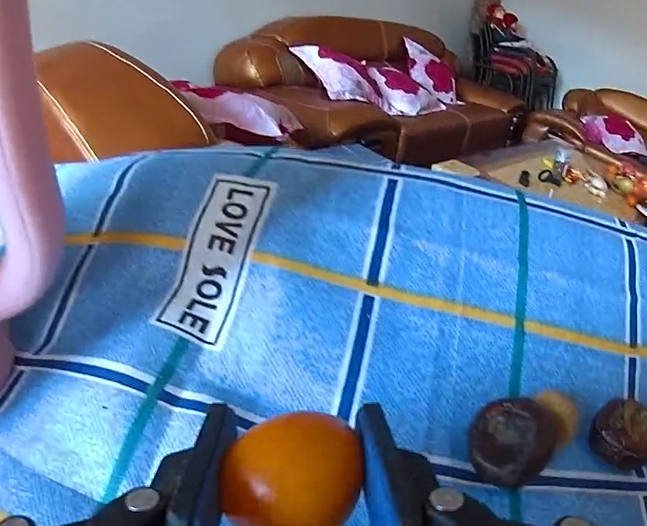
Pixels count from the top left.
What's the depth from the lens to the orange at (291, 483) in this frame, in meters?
About 0.09 m.
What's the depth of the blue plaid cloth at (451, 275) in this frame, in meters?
About 0.22 m.
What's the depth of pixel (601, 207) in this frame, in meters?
About 1.37 m.
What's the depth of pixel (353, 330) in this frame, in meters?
About 0.20 m.
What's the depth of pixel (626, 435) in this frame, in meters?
About 0.16 m.
